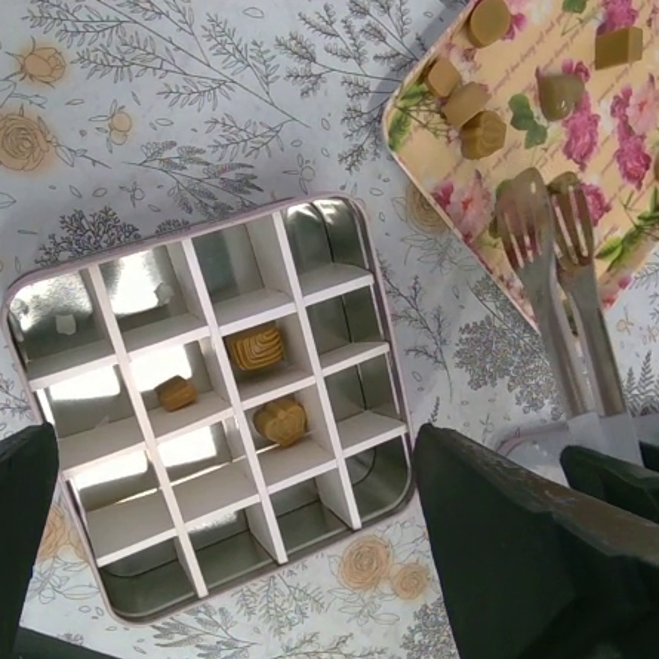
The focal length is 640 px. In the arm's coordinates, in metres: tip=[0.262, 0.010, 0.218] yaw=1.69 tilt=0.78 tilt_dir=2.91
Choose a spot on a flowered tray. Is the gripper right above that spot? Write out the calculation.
Flowered tray: at (624, 126)
Where the gripper would land: (130, 352)
Gap right in the picture: about 0.335 m
Gap up in the picture: about 0.133 m
Picture right, in the arm's axes = (cos(yaw), sin(yaw)) = (cos(1.69), sin(1.69)) = (-0.119, 0.993)
Picture up, in the arm's axes = (-sin(yaw), cos(yaw)) = (-0.993, -0.119)
Move = gap right * picture right + gap up * picture up = 0.335 * (-0.119, 0.993) + 0.133 * (-0.993, -0.119) = (-0.172, 0.317) m
Goal = tip + move = (0.262, 0.010) + (-0.172, 0.317) = (0.090, 0.327) m
Length of the move = sqrt((-0.172)^2 + 0.317^2) = 0.361 m
Lined up (within 0.02 m)? 0.361 >= 0.02, so no
